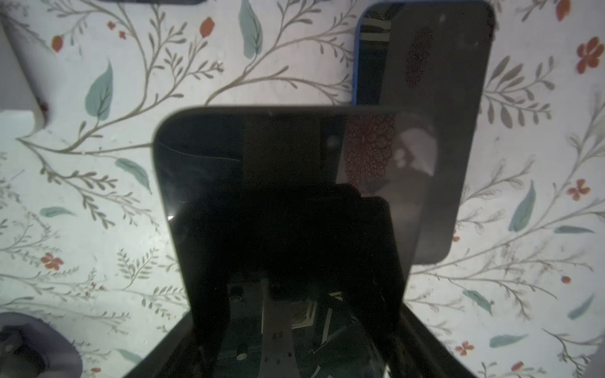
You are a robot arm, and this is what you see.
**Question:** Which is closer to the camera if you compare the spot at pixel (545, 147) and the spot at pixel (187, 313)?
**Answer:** the spot at pixel (187, 313)

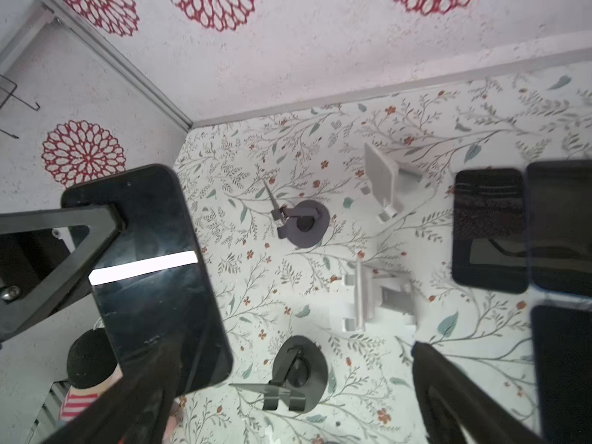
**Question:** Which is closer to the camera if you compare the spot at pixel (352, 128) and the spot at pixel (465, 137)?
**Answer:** the spot at pixel (465, 137)

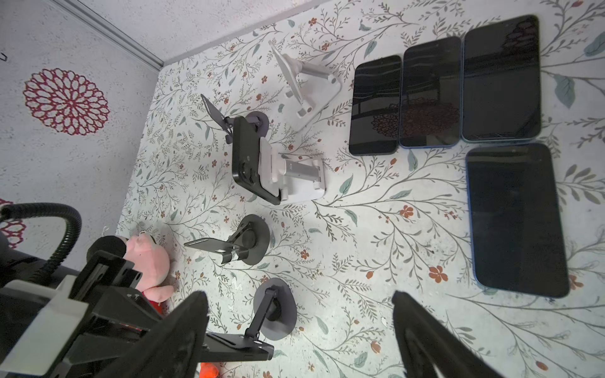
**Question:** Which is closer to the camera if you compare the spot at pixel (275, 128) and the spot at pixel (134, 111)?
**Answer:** the spot at pixel (275, 128)

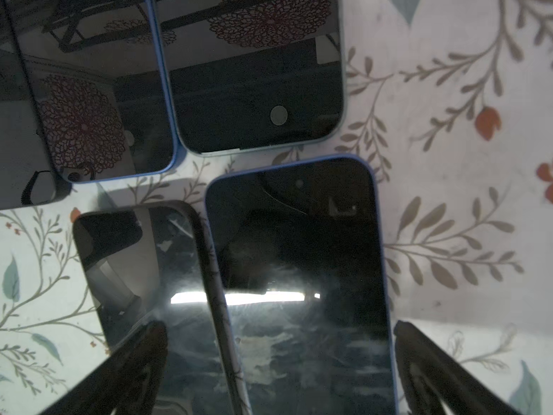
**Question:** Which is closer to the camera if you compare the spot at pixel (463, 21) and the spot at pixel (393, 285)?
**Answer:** the spot at pixel (463, 21)

